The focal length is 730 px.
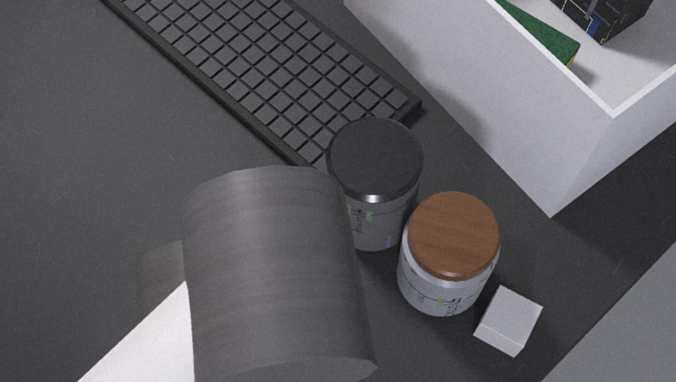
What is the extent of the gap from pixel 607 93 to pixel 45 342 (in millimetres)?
550

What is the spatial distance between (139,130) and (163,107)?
0.104 feet

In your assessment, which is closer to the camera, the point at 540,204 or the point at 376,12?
the point at 540,204

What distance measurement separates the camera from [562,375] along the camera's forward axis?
4.774ft

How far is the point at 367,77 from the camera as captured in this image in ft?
2.263

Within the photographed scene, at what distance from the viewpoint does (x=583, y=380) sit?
1450mm

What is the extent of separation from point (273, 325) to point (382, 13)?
1.463 ft

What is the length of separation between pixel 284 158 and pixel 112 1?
0.824 feet

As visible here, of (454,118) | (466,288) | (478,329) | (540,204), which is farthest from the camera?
(454,118)

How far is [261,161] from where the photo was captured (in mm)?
672

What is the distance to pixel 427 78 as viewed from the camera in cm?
68.7

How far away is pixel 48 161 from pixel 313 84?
0.255 m

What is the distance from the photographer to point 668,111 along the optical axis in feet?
2.018

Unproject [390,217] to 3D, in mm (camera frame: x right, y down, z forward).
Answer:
(40, 21, 567)

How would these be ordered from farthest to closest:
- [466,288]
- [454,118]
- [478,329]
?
[454,118]
[478,329]
[466,288]

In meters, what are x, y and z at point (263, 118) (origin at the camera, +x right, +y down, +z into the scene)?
(-0.068, -0.067, 0.672)

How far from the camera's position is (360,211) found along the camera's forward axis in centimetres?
55.5

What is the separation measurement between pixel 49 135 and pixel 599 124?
1.593ft

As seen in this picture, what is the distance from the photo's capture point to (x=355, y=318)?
1.078 ft

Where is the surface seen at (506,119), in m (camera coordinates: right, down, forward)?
(0.140, -0.059, 0.609)

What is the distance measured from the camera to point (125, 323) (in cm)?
60.9

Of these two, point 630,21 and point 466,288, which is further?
point 630,21
